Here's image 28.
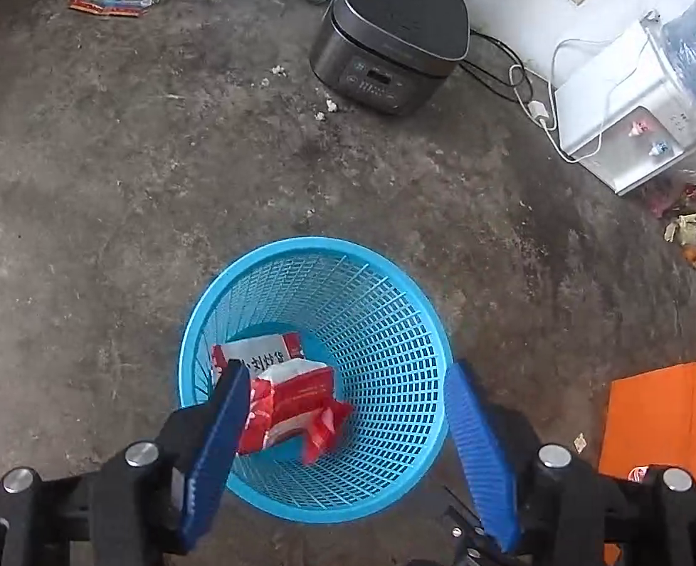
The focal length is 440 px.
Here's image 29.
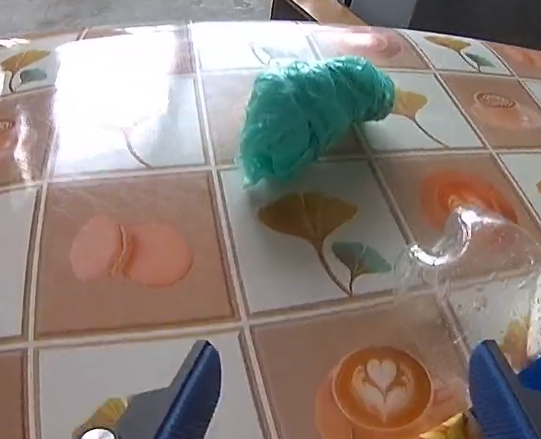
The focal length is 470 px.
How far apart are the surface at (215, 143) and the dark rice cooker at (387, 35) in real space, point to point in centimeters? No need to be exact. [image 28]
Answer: 31
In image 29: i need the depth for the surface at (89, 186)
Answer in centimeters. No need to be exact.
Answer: 25
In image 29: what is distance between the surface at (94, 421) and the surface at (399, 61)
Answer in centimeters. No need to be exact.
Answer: 35
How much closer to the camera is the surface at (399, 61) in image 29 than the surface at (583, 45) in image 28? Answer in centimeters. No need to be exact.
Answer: 56
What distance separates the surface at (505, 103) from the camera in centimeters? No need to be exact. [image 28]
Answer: 95
